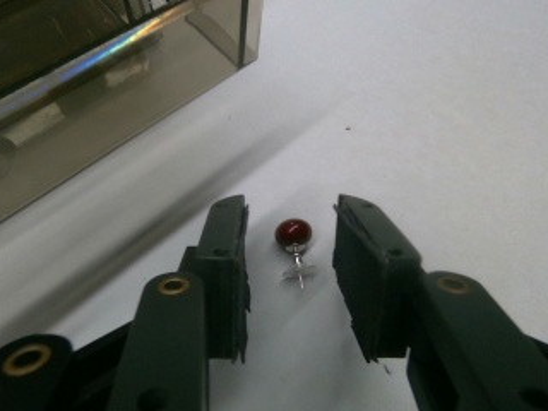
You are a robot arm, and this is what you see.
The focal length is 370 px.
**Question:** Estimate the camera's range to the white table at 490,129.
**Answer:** Roughly 14.8 cm.

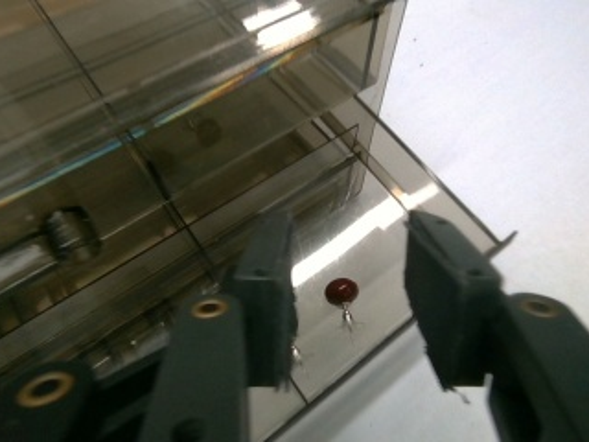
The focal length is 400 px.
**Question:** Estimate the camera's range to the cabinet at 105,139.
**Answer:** Roughly 8.5 cm.

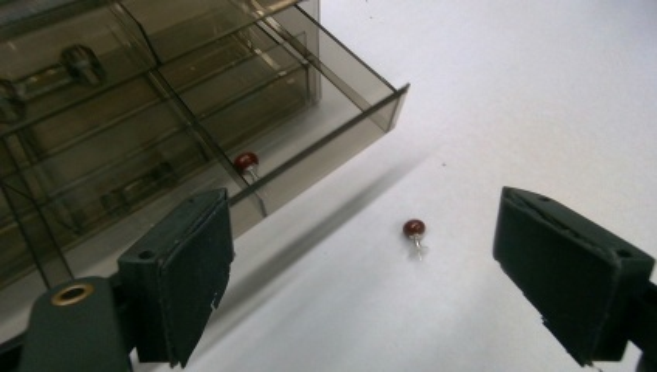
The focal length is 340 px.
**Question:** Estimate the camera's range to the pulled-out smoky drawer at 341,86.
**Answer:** Roughly 17.6 cm.

